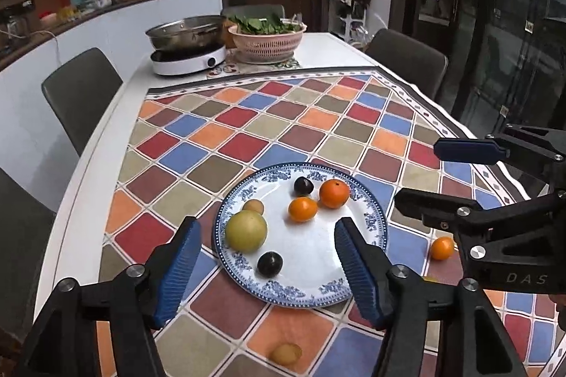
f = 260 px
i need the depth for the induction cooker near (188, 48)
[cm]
Roughly 68.2 centimetres from the viewpoint.

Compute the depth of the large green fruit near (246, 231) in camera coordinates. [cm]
That's 26.9 centimetres.

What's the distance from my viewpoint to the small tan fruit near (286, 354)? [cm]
Around 18.1 centimetres.

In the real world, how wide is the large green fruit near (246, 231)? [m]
I'd put it at 0.048 metres.

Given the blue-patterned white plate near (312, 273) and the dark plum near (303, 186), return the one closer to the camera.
Pretty sure it's the blue-patterned white plate.

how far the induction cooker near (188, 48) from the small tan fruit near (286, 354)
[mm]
My estimate is 749 millimetres.

